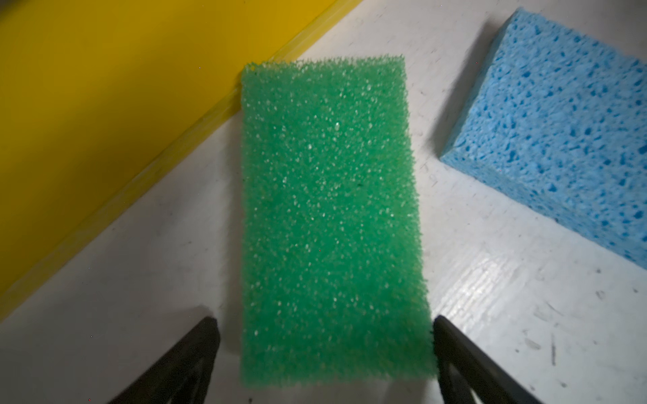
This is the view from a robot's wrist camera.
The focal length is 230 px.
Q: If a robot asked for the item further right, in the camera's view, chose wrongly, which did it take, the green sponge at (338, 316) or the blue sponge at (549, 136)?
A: The green sponge
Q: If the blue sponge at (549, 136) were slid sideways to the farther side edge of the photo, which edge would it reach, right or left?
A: Left
